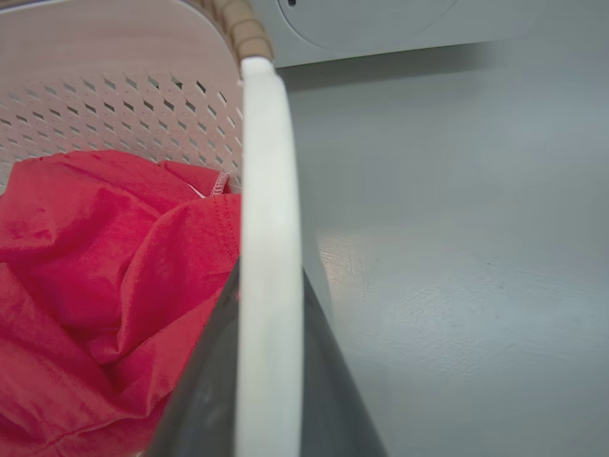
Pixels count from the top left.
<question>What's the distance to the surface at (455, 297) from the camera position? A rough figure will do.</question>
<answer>Roughly 20 centimeters</answer>
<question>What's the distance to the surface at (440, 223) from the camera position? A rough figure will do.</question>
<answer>Roughly 22 centimeters</answer>
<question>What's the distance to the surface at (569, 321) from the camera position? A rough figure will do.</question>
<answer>Roughly 18 centimeters</answer>
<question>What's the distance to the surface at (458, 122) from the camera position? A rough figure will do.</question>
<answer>Roughly 24 centimeters</answer>
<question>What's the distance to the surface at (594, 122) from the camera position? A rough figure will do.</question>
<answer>Roughly 22 centimeters</answer>
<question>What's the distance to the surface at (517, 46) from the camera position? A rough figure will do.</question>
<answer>Roughly 25 centimeters</answer>
